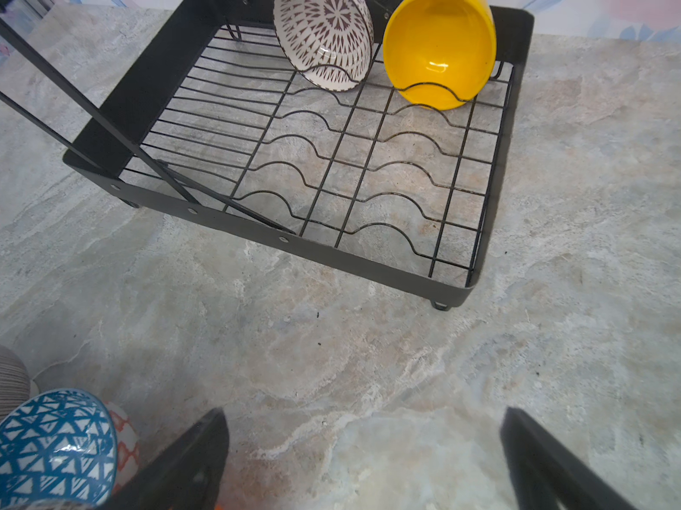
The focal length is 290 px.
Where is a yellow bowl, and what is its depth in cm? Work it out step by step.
Position in the image: (439, 54)
Edge pixels: (383, 55), (495, 55)
Size in the image = 495 - 383 = 112 px
Real size: about 11.0 cm
Distance from the camera = focal length * real size / size in the image = 290 * 11.0 / 112 = 28.5 cm
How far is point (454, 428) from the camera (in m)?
0.232
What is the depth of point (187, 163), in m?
0.356
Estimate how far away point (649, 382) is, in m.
0.228
